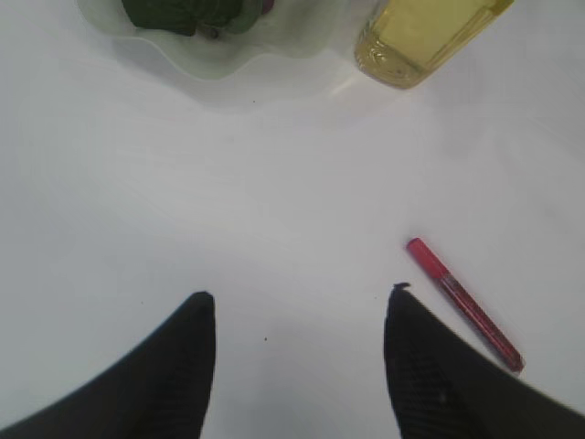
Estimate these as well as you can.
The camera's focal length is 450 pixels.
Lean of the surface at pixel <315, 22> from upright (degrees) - 36 deg
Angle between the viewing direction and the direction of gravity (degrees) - 10 deg
